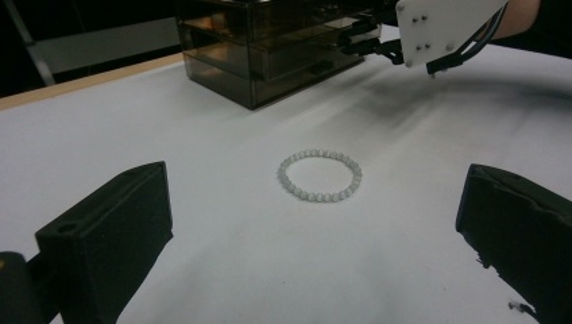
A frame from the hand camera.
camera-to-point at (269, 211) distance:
0.208 metres.
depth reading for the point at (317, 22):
0.340 metres.
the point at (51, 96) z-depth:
0.350 metres.
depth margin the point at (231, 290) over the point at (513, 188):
0.089 metres.
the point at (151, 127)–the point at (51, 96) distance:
0.163 metres.
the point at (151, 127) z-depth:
0.295 metres.
